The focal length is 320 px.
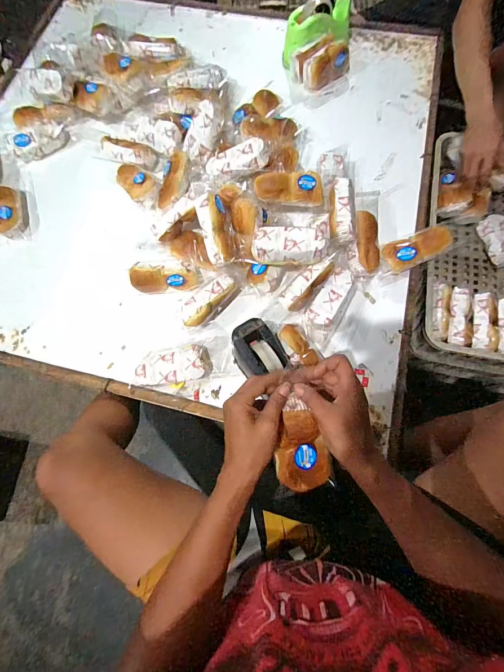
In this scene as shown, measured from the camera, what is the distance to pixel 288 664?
0.247 m

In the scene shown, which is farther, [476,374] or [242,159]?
[476,374]

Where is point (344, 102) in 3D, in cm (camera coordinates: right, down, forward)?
(25.8, -65.5, 90.3)

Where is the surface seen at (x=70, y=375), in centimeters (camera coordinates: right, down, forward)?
(-38.8, 8.5, 68.8)

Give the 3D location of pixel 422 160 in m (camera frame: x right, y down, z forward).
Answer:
(0.427, -0.438, 0.806)

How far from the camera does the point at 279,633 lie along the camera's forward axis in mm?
276

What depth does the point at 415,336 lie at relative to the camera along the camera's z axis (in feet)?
2.525

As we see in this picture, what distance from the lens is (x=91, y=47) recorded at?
2.817ft

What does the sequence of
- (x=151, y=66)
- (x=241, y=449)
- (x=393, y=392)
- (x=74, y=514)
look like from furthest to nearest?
(x=151, y=66) > (x=393, y=392) > (x=74, y=514) > (x=241, y=449)

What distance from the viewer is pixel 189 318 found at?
0.649m

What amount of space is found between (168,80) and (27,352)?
76.8cm

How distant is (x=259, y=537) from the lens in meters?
0.508

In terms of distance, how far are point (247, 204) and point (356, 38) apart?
2.759 feet

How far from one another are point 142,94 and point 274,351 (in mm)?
793

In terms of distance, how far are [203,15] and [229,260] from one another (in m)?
0.984

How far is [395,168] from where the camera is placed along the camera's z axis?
2.643ft

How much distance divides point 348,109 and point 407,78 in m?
0.211

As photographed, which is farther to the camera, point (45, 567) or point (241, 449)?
point (45, 567)

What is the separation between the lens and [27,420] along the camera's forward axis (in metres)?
0.982

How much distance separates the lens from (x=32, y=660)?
82.1 centimetres

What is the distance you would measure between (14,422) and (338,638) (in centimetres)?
106.5

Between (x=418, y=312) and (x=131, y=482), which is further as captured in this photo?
(x=418, y=312)

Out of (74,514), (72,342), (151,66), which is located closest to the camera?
(74,514)
